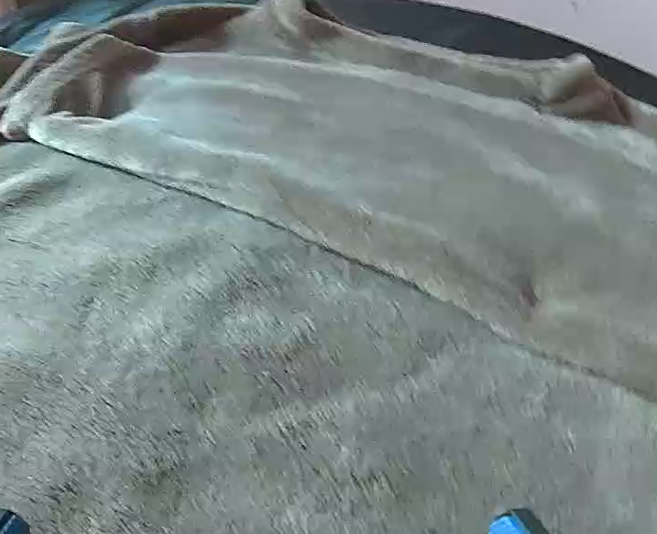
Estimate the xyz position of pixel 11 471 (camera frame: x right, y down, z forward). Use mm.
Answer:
(-92, 57, 139)

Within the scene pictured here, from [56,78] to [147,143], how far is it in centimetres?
11.1

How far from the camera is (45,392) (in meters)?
0.161

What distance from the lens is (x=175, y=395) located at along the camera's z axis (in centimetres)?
16.5

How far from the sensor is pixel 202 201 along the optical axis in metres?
0.243

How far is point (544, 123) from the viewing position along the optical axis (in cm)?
30.5

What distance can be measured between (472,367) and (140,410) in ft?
0.348

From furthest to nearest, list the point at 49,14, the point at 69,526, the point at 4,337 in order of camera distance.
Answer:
1. the point at 49,14
2. the point at 4,337
3. the point at 69,526

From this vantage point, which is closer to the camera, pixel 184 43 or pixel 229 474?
pixel 229 474

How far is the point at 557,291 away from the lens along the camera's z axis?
20.1 centimetres

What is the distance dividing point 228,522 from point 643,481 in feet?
0.413

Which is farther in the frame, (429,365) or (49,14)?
(49,14)

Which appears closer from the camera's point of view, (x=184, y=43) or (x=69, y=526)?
(x=69, y=526)

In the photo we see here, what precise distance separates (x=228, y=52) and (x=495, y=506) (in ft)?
1.113

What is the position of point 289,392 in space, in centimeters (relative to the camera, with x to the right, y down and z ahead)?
(-1.2, 3.8, 16.9)

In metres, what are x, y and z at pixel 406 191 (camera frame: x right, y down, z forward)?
(0.033, -0.032, 0.237)

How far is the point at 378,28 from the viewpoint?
478 millimetres

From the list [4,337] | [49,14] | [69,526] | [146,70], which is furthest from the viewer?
[49,14]

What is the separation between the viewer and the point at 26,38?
0.500 meters

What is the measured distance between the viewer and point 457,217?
0.227m

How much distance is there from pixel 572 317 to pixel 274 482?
0.120 m

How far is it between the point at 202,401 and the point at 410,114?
0.639ft

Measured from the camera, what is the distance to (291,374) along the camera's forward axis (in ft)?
0.570
